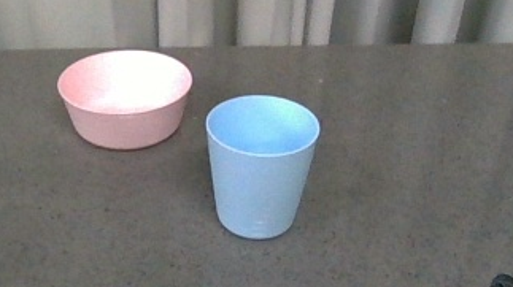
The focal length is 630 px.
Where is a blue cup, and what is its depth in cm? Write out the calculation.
Location: (261, 137)
Opposite edges: (262, 95), (262, 238)
Size in the image = 238 − 95 = 143 px
Real size ≈ 10.4 cm
Depth = focal length × real size / size in the image = 630 × 10.4 / 143 = 45.8 cm
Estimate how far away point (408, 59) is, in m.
0.714
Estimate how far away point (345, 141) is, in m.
0.568
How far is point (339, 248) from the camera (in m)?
0.449
